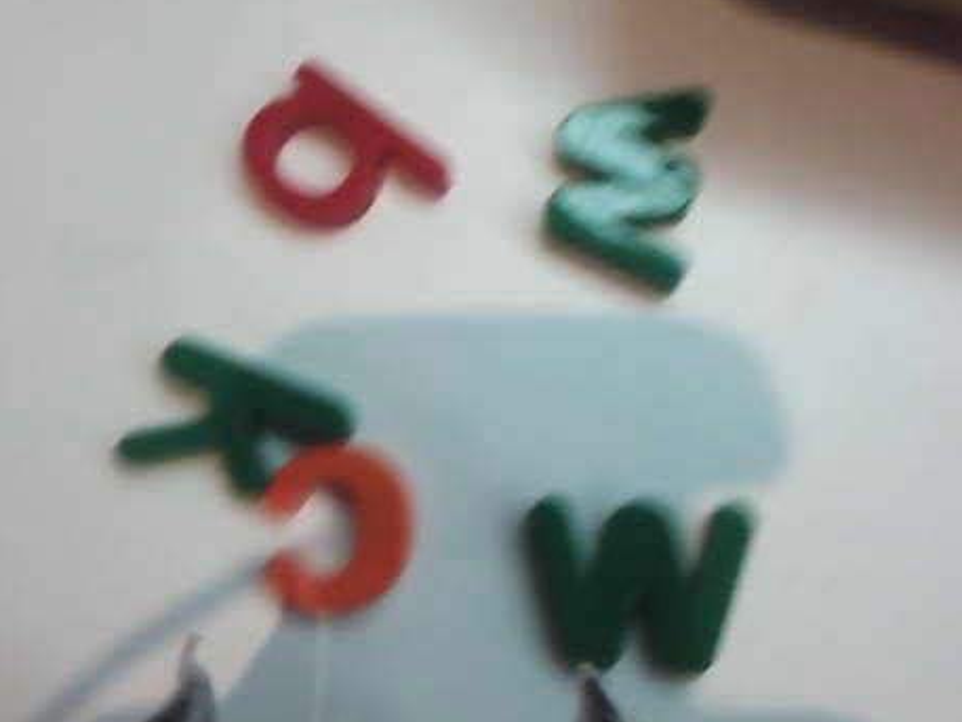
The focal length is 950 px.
Is the darker red letter near 331,150 positioned less than 4 cm from the arm's fingertips? Reply YES or NO.
=> NO
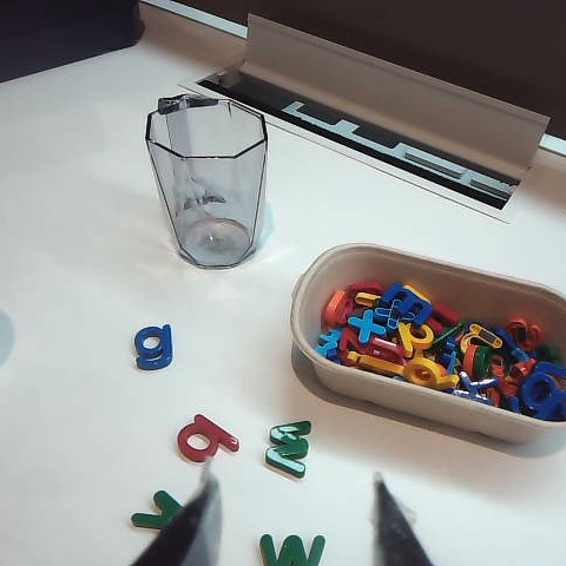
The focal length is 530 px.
Is the beige tray near 335,280 positioned less than 40 cm from the arm's fingertips? Reply YES or NO.
=> YES
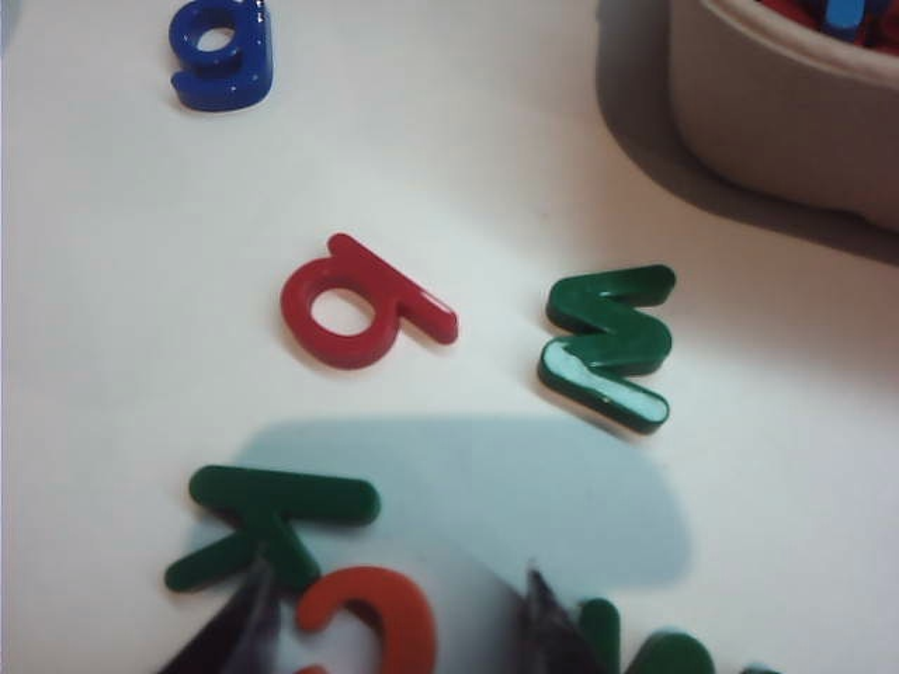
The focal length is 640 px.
Is the bowl near 787,114 positioned less than 20 cm from the arm's fingertips? Reply YES or NO.
=> YES
